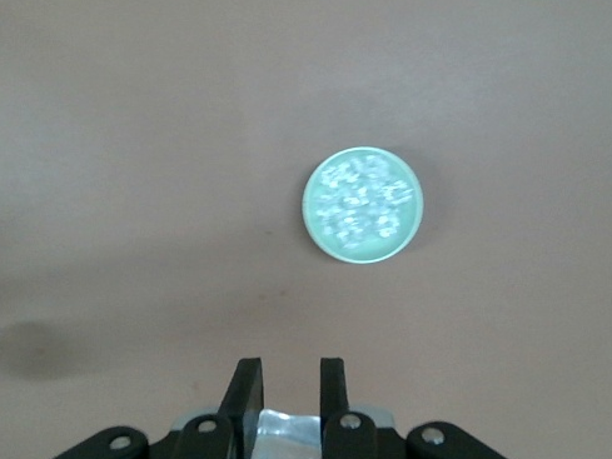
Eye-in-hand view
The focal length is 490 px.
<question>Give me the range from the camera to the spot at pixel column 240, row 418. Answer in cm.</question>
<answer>12.7 cm.</answer>
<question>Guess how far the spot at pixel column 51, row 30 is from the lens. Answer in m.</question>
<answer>0.588 m.</answer>
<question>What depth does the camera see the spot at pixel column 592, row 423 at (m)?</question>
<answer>0.627 m.</answer>
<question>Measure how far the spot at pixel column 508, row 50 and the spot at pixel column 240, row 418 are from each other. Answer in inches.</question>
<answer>22.4 in.</answer>
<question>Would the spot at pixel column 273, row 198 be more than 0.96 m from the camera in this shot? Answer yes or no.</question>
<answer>No.</answer>
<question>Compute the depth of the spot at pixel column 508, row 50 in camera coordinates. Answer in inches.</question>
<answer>22.0 in.</answer>
